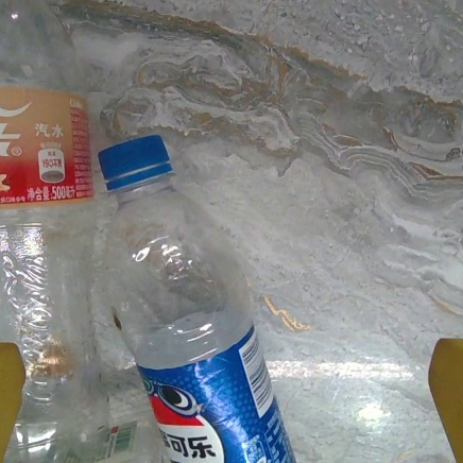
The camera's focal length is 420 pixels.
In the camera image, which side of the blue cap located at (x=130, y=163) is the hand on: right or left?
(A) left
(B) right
(B) right
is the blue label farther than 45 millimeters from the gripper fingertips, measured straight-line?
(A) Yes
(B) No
(A) Yes
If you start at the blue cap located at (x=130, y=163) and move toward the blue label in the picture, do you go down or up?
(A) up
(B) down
(B) down
